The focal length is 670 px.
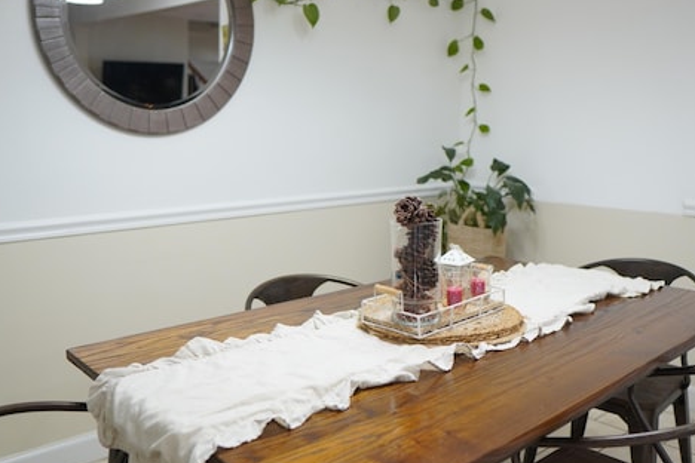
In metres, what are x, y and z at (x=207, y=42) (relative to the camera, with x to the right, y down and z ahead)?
(-0.58, -0.78, 2.77)

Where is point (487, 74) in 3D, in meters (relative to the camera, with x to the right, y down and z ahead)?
(0.79, -0.88, 3.73)

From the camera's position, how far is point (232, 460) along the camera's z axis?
3.70 ft

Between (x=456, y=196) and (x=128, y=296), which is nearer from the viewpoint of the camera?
(x=128, y=296)

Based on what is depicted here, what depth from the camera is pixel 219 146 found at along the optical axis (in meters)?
2.85

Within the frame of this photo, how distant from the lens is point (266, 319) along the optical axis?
6.06 ft

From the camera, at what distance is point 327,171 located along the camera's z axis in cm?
325

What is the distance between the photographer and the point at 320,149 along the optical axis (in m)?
3.21

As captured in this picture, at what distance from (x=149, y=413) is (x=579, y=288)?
135 centimetres

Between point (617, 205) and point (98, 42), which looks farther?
point (617, 205)

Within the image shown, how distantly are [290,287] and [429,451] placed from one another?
1.23m

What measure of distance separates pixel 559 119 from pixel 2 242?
258cm

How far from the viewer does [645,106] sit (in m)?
3.08

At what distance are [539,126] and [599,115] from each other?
1.12ft

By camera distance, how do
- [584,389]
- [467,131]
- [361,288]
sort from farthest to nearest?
[467,131] > [361,288] > [584,389]

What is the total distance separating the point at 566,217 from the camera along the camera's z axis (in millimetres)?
3425

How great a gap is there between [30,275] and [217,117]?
0.94 m

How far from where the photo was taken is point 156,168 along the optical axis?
268 cm

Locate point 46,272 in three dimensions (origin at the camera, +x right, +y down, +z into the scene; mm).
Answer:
(-1074, 144, 2464)

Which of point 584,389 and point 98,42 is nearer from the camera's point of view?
point 584,389

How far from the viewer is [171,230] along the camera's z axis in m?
2.75

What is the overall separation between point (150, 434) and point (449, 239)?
8.38 ft

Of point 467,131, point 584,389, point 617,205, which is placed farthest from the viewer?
point 467,131
